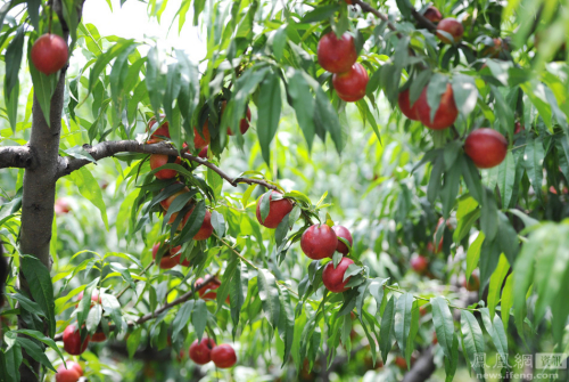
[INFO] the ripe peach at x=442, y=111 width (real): 6.4 cm.
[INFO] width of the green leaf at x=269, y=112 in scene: 3.0 cm.
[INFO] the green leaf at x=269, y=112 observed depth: 100.3 cm.
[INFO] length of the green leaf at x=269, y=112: 12.4 cm.
